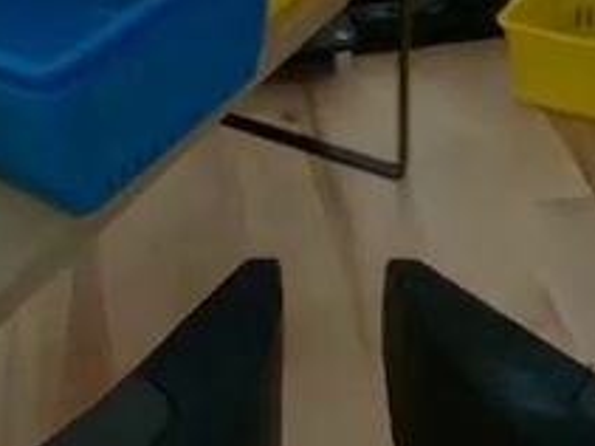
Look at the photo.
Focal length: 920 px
Between the spot at pixel (235, 201) and the spot at pixel (421, 357), the greater distance from the camera belongs to the spot at pixel (235, 201).
Along the camera's viewing axis, the spot at pixel (274, 125) is 0.556 m out.
The spot at pixel (269, 66) appears at a camera distance of 0.352 m.
The estimated depth of the spot at pixel (531, 119) from the camera is 0.542 m.
The depth gap between the spot at pixel (159, 145) and the farther spot at pixel (60, 4) is 0.064 m.
